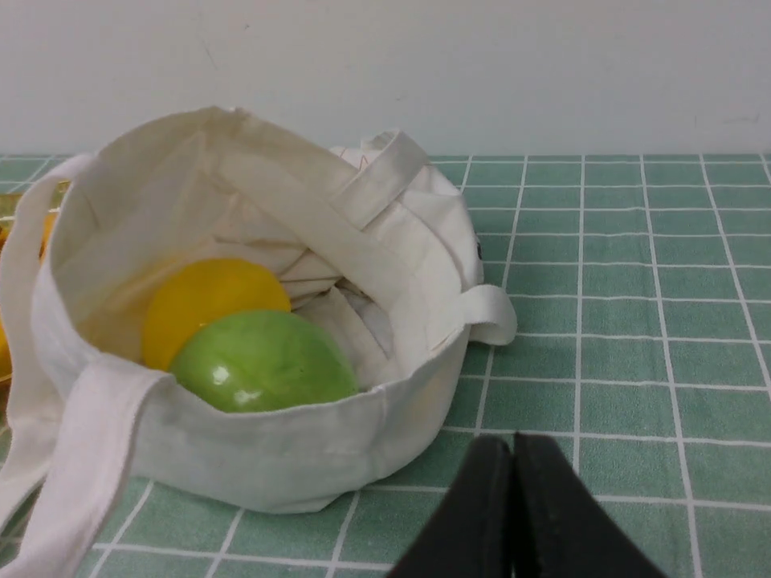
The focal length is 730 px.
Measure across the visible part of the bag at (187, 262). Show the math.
Actual size ≈ 17.1 cm
Endpoints: (150, 122), (253, 509)
Size in the image = √((253 - 150)² + (509 - 122)²) = 400 px
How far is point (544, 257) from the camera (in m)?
0.441
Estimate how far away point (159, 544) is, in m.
0.285
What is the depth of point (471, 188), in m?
0.520
